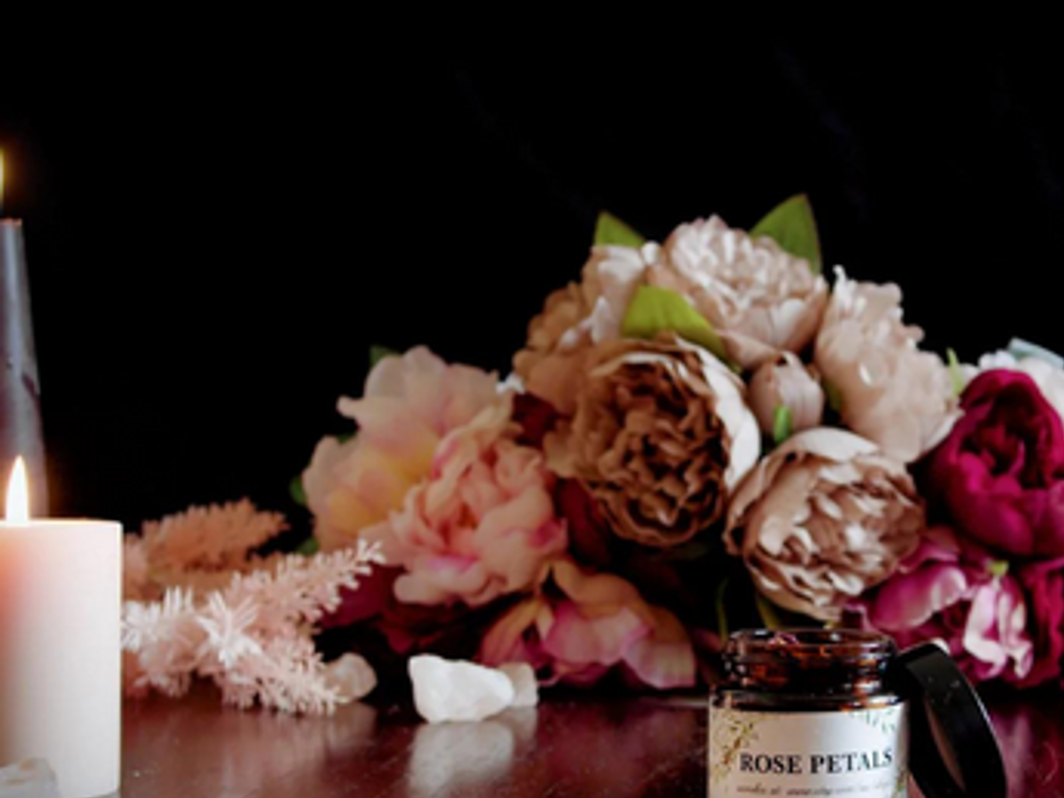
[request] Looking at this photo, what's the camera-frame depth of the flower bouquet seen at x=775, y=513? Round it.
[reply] 38 in.
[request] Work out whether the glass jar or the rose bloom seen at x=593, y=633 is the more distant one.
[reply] The rose bloom.
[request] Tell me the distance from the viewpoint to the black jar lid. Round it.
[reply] 29 in.
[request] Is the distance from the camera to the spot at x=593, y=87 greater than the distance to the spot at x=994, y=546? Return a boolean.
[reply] True
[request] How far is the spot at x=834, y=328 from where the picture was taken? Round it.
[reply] 40 in.
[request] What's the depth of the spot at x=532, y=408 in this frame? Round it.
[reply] 41 in.
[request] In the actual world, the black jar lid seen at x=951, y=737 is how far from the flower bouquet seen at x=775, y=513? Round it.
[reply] 10 in.
